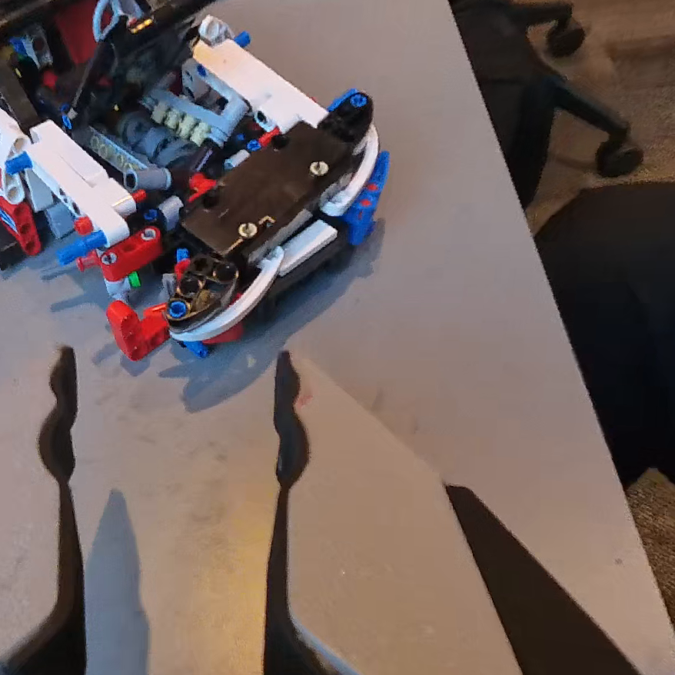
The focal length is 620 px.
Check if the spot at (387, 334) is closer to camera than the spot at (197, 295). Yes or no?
No

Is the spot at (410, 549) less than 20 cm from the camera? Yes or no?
Yes

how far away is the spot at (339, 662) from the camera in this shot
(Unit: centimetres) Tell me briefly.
6.6 cm.

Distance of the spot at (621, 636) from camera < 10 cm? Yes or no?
No

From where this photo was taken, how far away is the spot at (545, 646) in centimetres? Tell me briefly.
7.4 cm or so.

